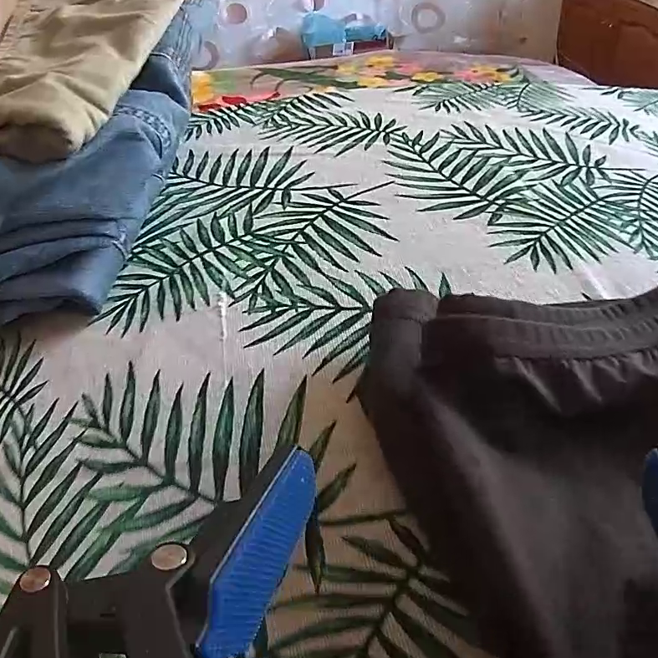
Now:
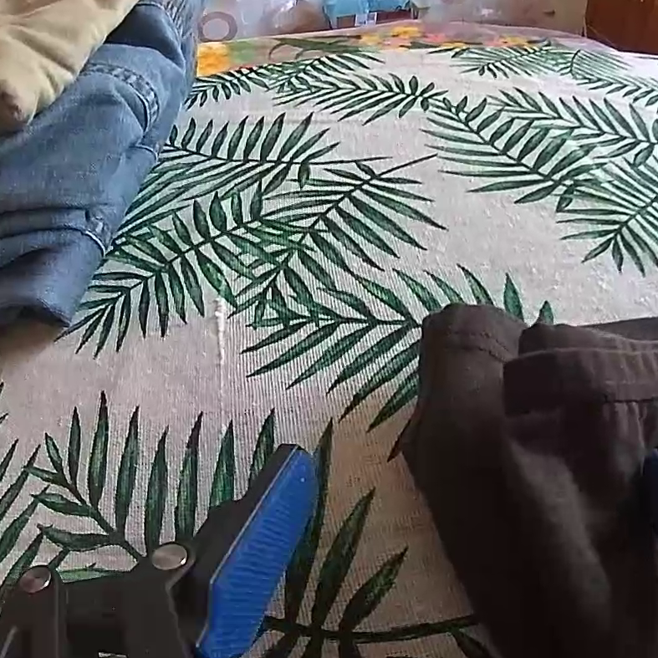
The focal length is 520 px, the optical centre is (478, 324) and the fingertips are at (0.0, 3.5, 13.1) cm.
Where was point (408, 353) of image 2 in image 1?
[364, 330]
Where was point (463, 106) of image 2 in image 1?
[419, 139]
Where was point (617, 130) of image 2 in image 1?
[550, 156]
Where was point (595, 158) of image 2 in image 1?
[527, 181]
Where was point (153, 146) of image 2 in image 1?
[161, 174]
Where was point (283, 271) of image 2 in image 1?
[270, 272]
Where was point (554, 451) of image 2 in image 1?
[461, 390]
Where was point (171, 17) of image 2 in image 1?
[177, 66]
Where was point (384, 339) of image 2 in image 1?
[346, 320]
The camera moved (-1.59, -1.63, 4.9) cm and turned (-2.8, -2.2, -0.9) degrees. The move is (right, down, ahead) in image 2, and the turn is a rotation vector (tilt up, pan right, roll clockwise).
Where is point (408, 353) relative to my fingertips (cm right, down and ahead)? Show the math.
Same point in image 1: (364, 330)
Lens distortion: small
Without the rotation = (364, 330) rotated by (2.8, 2.2, 0.9) degrees = (385, 303)
Parallax in y = 303 - 353 = -50 px
Pixels from centre = 303 - 324 = -21 px
Depth = (focal length · move down - pixels from centre · move ahead) / parallax = (520 · (-1.63) - (-21) · 4.9) / (-50) = (-847.6 - (-102.9)) / (-50) = -744.7 / (-50) = 14.9 cm
Right of the camera = (x - centre x) · depth / focal length = (408 - 478) · 14.9 / 520 = -2.0 cm
Down from the camera = (y - centre y) · depth / focal length = (353 - 324) · 14.9 / 520 = 0.8 cm
From the fingertips = (right, down, depth) - fingertips = (-2.0, 0.8, 14.9) - (0.0, 3.5, 13.1) = (-2.0, -2.7, 1.8) cm
Is that point where the fingertips would close? no
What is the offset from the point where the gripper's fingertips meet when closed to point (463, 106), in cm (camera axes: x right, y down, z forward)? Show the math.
Same point in image 1: (419, 139)
Lens distortion: too large to triangulate
Estimated depth ≈ 26.4 cm
Right of the camera ≈ -0.8 cm
Down from the camera ≈ -11.8 cm
From the fingertips = (right, down, depth) - fingertips = (-0.8, -11.8, 26.4) - (0.0, 3.5, 13.1) = (-0.8, -15.3, 13.3) cm
Is that point where the fingertips would close? no
